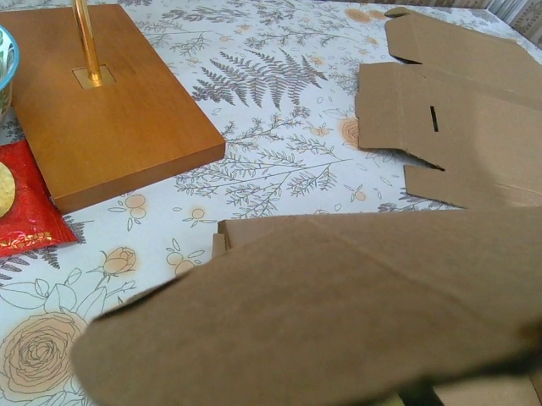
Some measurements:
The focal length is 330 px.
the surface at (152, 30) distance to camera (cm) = 34.6
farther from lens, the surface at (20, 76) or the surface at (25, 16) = surface at (25, 16)
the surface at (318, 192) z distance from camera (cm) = 26.6
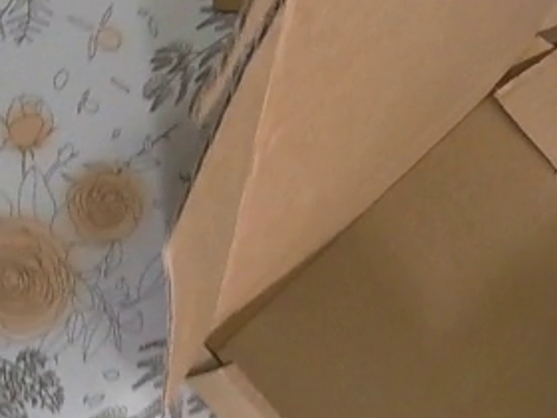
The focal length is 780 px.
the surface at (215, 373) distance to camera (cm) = 23.8
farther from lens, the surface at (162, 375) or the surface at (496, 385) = surface at (496, 385)
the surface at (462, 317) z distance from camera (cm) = 32.4
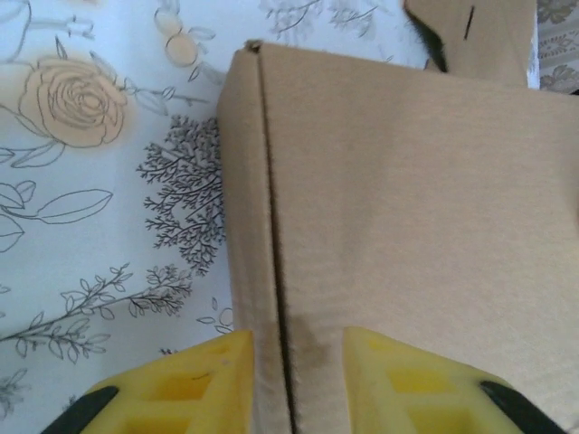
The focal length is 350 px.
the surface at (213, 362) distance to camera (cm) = 7.3
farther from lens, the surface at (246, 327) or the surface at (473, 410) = surface at (246, 327)
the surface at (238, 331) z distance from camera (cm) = 8.8
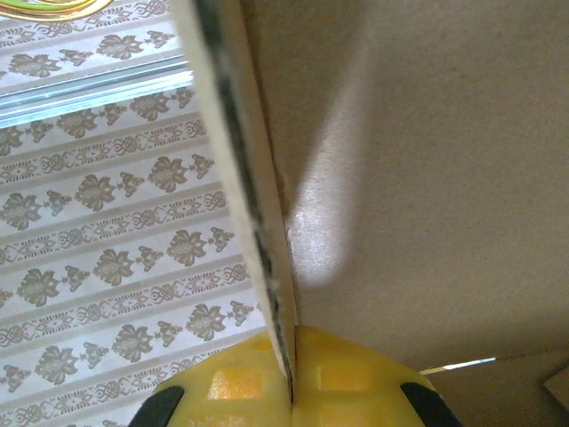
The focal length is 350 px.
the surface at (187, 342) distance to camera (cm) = 63.2
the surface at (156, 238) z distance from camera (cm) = 63.9
